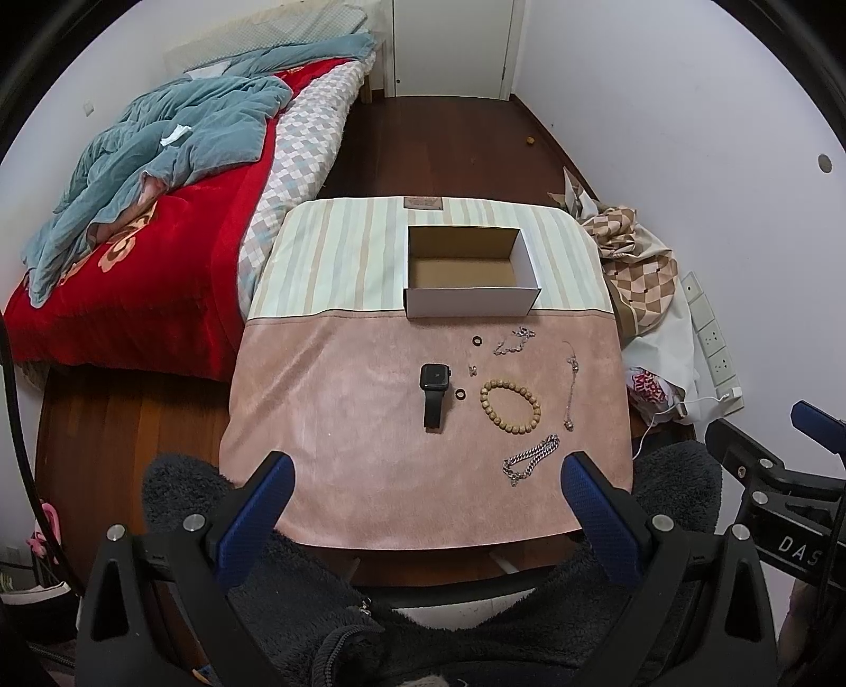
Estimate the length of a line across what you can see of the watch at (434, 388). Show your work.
Physical size ≈ 7.9 cm
Endpoints: (431, 429), (436, 363)
Size in pixels = √((436 - 431)² + (429 - 363)²) = 66 px
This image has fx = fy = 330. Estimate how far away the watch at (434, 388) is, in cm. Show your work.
Distance from the camera = focal length × physical size / size in pixels = 330 × 7.9 / 66 = 39.5 cm
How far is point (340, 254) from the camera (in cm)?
51.6
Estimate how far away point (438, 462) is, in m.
0.383
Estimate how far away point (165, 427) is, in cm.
80.5
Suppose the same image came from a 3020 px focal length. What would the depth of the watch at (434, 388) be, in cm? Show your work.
Distance from the camera = focal length × physical size / size in pixels = 3020 × 7.9 / 66 = 361.5 cm
